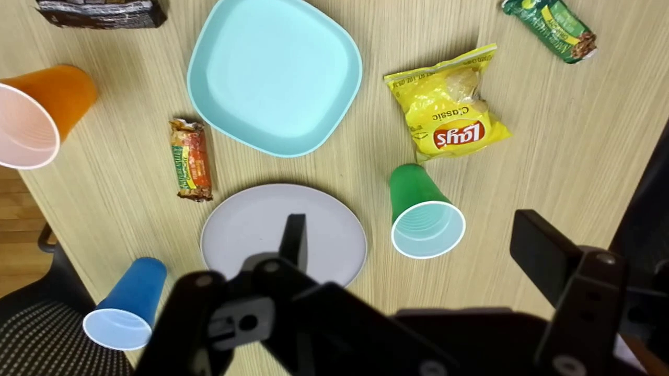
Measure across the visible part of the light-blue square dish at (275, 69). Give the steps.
Actual span ≈ 18.7 cm
Edges: (200, 33), (346, 111)
Span in pixels = sqrt((346 - 200)^2 + (111 - 33)^2) = 166 px
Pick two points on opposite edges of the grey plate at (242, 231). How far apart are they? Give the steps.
Actual span ≈ 25.4 cm
Edges: (203, 228), (365, 237)
Span in pixels = sqrt((365 - 203)^2 + (237 - 228)^2) = 162 px
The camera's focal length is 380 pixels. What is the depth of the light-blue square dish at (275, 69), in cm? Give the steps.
Distance from the camera = focal length * actual span / span in pixels = 380 * 18.7 / 166 = 42.8 cm
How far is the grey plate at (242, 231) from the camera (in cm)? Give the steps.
Distance from the camera = focal length * actual span / span in pixels = 380 * 25.4 / 162 = 59.6 cm
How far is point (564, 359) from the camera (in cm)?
7.1
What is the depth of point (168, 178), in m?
0.549
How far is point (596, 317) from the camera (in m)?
0.084
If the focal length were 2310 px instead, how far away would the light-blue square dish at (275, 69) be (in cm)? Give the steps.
Distance from the camera = focal length * actual span / span in pixels = 2310 * 18.7 / 166 = 260.2 cm
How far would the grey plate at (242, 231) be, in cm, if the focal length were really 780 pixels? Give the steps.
Distance from the camera = focal length * actual span / span in pixels = 780 * 25.4 / 162 = 122.3 cm
